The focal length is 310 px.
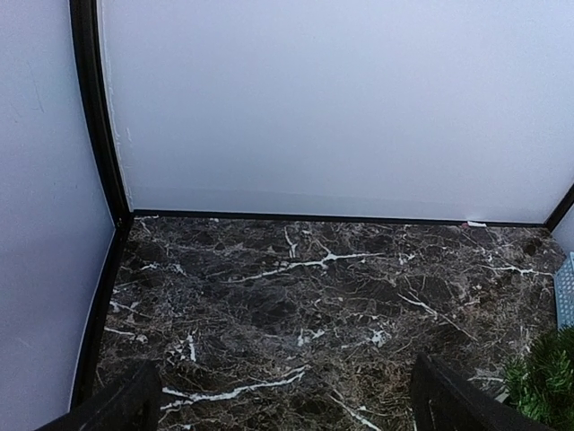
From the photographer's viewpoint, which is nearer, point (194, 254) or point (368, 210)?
point (194, 254)

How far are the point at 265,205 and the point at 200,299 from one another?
233mm

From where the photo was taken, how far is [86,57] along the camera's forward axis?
33.6cm

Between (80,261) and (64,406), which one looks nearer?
(64,406)

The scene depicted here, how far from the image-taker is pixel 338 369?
0.375 meters

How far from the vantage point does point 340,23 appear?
368 millimetres

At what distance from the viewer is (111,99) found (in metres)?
0.409

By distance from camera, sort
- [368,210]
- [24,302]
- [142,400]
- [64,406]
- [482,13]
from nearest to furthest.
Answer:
[142,400], [24,302], [64,406], [482,13], [368,210]

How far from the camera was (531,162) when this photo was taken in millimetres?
564

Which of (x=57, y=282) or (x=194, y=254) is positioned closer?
(x=57, y=282)

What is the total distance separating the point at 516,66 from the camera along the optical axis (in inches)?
15.89

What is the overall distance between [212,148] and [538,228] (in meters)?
0.909

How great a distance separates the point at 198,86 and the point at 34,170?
258 millimetres

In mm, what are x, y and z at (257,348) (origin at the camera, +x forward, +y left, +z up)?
(386, 29, -177)

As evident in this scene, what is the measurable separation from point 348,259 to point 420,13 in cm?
42.0

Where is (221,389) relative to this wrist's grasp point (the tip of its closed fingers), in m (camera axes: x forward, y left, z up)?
(0.245, 0.074, -0.160)

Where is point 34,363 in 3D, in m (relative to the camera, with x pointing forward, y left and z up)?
(0.249, 0.285, -0.170)

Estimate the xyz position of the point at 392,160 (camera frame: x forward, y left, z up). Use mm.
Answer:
(540, -210, 105)

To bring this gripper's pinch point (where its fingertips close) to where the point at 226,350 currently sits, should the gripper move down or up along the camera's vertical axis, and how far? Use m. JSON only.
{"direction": "down", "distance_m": 0.123}

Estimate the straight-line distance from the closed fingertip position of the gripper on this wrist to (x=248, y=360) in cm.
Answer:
31.3

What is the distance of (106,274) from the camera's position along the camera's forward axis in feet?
1.558

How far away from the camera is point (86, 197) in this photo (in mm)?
424

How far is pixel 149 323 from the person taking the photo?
0.387m

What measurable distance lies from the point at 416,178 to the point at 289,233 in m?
0.280

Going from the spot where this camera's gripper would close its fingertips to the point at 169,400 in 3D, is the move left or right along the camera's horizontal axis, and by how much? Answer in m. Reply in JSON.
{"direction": "left", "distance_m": 0.137}

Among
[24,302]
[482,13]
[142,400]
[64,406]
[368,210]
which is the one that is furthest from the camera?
[368,210]

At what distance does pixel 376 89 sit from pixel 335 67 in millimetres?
76
